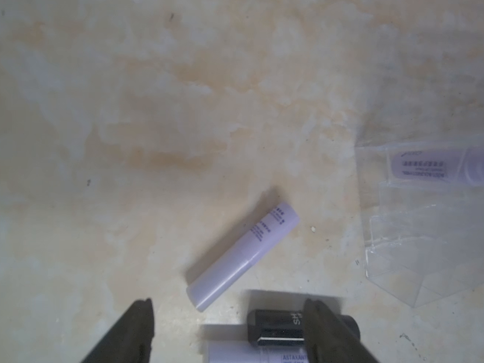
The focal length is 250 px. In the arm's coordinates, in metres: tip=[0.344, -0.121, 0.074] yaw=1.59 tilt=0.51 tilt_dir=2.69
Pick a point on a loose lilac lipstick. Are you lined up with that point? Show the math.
Loose lilac lipstick: pixel (242, 256)
Spot straight below the gripper: (197, 251)
Gap right in the image: about 0.026 m
Gap up in the image: about 0.000 m
Image right, in the arm's axes = (cos(yaw), sin(yaw)) = (cos(1.59), sin(1.59)) = (-0.019, 1.000)
Image up, in the arm's axes = (-sin(yaw), cos(yaw)) = (-1.000, -0.019)
Move = gap right * image right + gap up * image up = 0.026 * (-0.019, 1.000) + 0.000 * (-1.000, -0.019) = (0.000, 0.026) m
Target = tip + move = (0.344, -0.121) + (0.000, 0.026) = (0.344, -0.095) m
Distance to move = sqrt(0.000^2 + 0.026^2) = 0.026 m
Lined up (within 0.02 m)? 0.026 >= 0.02, so no
